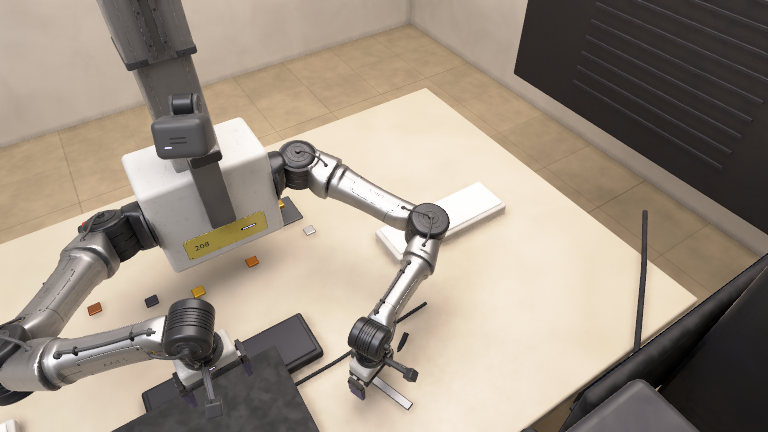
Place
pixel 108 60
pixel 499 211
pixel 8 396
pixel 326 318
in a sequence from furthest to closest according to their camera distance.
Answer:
pixel 108 60, pixel 499 211, pixel 326 318, pixel 8 396

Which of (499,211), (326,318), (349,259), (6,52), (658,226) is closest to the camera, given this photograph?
(326,318)

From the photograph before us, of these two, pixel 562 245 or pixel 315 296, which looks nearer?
pixel 315 296

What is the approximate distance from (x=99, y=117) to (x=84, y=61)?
397mm

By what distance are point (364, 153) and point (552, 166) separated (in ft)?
5.12

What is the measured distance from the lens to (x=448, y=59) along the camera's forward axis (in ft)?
12.63

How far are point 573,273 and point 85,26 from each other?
3.09 metres

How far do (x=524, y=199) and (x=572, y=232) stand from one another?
192 mm

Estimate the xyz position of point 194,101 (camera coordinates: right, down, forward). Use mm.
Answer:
(-341, -206, 894)

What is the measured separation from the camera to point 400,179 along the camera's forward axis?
68.36 inches

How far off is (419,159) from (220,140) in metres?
0.81

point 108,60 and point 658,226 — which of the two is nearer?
point 658,226

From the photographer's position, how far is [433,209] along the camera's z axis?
122.7cm

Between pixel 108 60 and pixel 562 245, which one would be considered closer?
pixel 562 245

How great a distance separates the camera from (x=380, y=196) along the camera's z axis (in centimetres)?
124.9

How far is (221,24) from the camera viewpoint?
3.41m

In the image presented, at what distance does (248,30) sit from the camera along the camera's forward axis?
354.4cm

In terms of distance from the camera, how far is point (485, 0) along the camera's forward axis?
3399 mm

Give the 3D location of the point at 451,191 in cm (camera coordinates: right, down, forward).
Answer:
(23.0, -8.3, 169.2)

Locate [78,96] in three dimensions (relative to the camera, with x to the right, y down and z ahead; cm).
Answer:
(-196.6, -76.9, 320.0)

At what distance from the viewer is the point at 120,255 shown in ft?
3.65

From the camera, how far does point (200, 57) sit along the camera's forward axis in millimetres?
3475

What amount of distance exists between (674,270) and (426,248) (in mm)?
1822
